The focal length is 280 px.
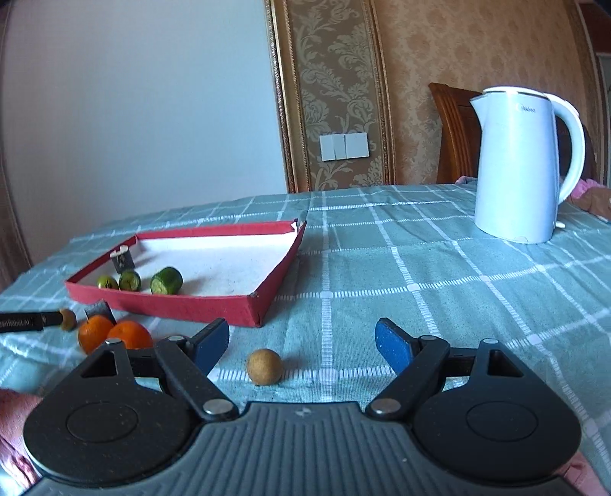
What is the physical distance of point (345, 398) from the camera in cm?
17.0

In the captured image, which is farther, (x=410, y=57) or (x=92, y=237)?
(x=410, y=57)

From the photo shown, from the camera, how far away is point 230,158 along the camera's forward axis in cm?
93.2

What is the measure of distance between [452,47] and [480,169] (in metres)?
1.023

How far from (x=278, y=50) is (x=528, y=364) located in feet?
3.258

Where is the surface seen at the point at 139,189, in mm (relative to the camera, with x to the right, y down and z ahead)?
(-603, -242, 915)

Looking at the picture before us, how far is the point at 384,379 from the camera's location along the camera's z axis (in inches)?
7.13

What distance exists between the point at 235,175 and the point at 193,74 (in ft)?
1.350

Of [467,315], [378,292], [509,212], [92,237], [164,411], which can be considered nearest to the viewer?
[164,411]

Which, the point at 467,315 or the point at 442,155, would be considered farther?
the point at 442,155

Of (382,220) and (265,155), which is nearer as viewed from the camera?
(382,220)

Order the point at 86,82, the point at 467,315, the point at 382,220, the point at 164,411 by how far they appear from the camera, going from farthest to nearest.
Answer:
the point at 86,82 > the point at 382,220 > the point at 467,315 > the point at 164,411

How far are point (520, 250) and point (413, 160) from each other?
84.2cm

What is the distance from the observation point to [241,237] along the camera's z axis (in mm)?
423

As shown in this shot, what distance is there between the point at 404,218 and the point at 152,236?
1.465 ft

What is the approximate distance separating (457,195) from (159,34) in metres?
1.109

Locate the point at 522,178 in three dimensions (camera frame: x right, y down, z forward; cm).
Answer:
(31.5, -10.9, 30.8)

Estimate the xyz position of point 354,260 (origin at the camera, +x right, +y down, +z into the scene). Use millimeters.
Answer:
(65, 7, 353)

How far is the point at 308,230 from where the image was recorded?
0.464 metres

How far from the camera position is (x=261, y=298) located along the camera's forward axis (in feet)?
0.837

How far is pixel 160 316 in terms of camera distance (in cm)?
27.2

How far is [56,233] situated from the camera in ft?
2.899

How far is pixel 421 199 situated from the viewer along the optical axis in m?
0.571
